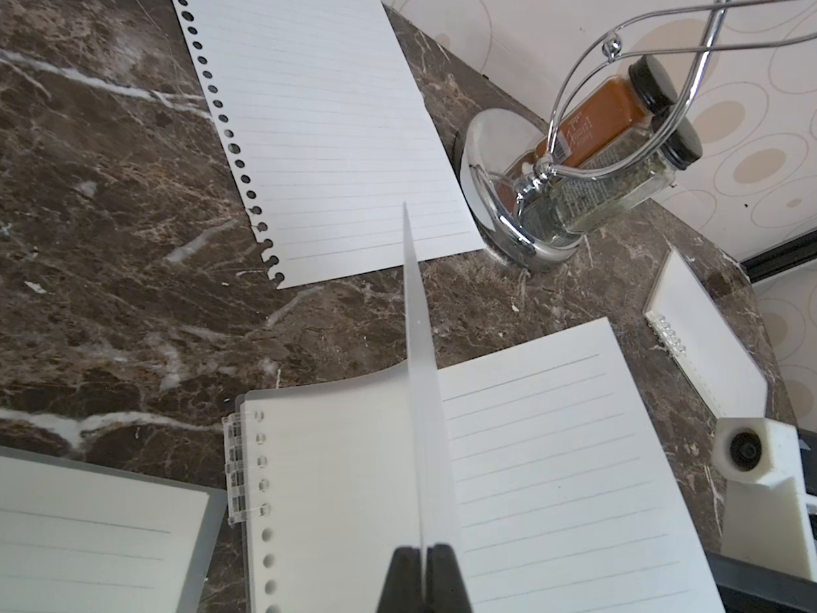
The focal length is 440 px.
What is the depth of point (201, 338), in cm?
20.7
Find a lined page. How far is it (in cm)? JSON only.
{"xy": [312, 94], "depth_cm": 30.1}
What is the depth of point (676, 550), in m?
0.190
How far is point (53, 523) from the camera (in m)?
0.154
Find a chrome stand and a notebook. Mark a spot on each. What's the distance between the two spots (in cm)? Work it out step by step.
Chrome stand: at (500, 135), depth ~ 38.3 cm
Notebook: at (544, 486), depth ~ 22.6 cm
Offset in the image plane ~ 23.0 cm
Depth offset = 38.3 - 22.6 = 15.7 cm
Distance = sqrt(offset in the image plane**2 + depth offset**2) = sqrt(23.0**2 + 15.7**2) = 27.8 cm
